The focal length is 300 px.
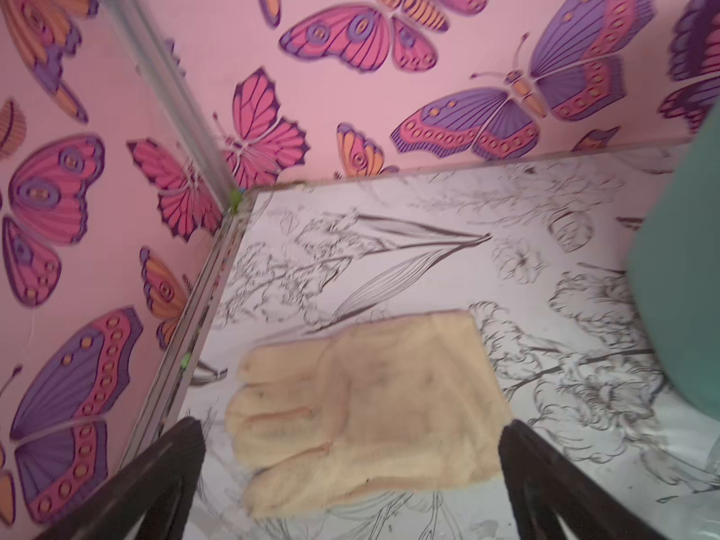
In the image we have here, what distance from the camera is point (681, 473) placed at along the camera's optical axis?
22.2cm

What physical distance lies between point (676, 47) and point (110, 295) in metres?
0.707

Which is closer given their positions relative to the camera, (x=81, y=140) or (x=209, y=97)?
(x=81, y=140)

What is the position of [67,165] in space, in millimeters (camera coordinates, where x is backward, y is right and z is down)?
(-280, -278, -93)

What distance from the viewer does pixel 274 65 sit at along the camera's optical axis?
0.392 m

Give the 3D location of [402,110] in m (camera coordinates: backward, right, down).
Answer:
(-0.434, 0.060, -0.215)

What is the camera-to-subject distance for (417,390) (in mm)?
272

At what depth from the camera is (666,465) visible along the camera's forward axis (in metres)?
0.225

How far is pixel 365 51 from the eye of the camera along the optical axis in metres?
0.380

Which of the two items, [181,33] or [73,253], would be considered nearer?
[73,253]

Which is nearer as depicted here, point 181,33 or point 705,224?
point 705,224

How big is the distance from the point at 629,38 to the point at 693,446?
0.412 meters

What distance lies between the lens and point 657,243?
0.877 feet

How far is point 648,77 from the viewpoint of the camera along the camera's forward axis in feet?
1.298

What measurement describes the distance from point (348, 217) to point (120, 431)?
355 millimetres

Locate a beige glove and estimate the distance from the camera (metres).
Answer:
[366, 412], 0.267 metres

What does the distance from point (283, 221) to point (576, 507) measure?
0.438 metres

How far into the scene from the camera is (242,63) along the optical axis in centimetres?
39.1
